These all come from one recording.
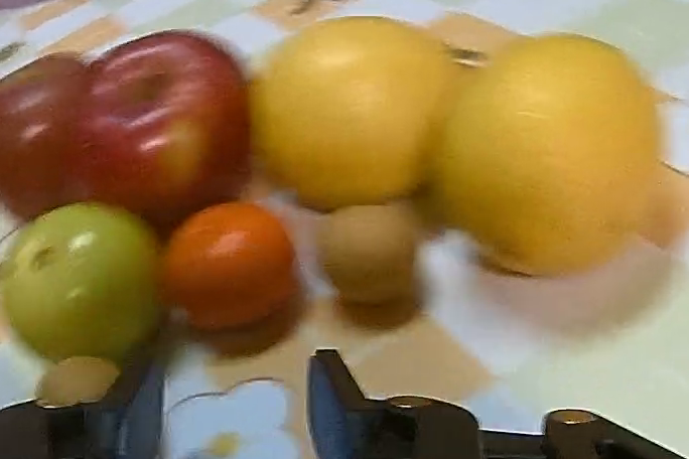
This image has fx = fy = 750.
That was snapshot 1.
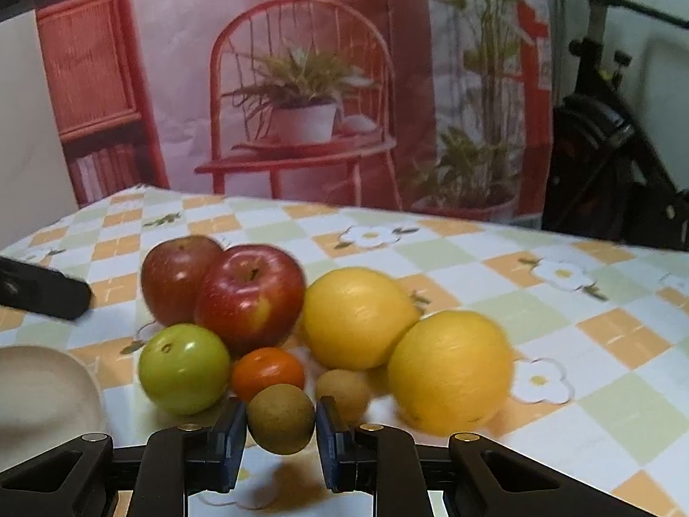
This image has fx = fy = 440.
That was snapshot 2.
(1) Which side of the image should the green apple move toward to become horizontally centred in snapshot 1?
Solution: right
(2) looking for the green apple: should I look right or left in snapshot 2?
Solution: left
